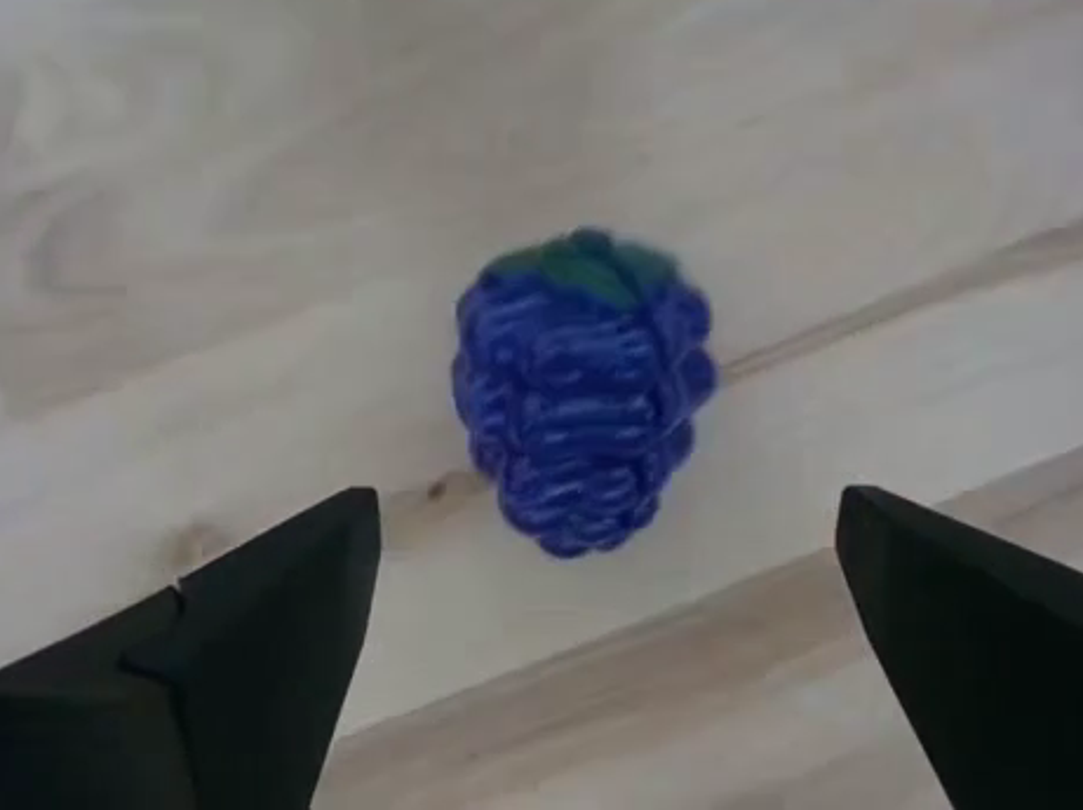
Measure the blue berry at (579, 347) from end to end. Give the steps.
Real span ≈ 5.6 cm
Endpoints: (547, 241), (635, 531)
Span in the image = √((635 - 547)² + (531 - 241)²) = 303 px
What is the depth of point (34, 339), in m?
0.169
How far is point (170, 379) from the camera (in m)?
0.169
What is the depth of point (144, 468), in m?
0.170
